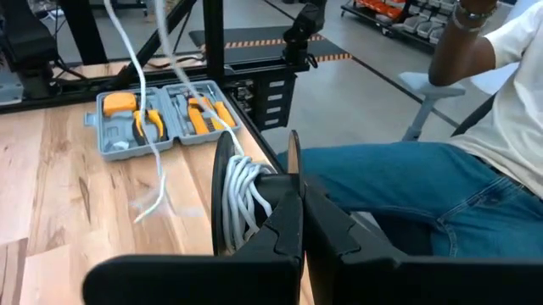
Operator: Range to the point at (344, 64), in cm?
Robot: The point at (344, 64) sits about 267.7 cm away.
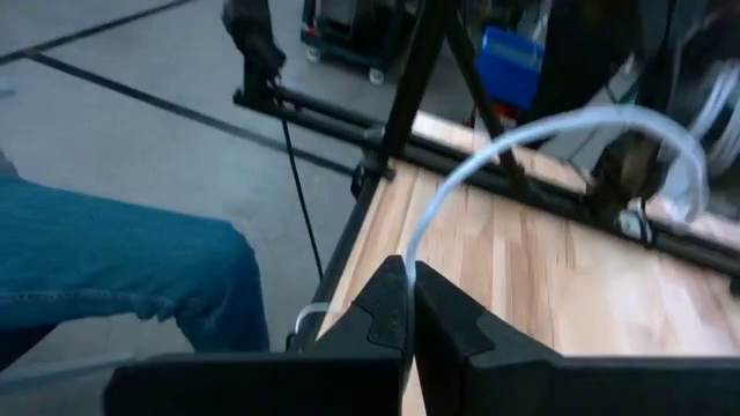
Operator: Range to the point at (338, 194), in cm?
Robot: The point at (338, 194) sits about 161.8 cm away.
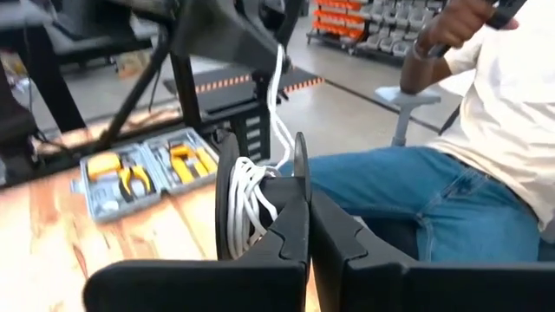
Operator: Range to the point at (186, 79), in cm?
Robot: The point at (186, 79) sits about 66.6 cm away.
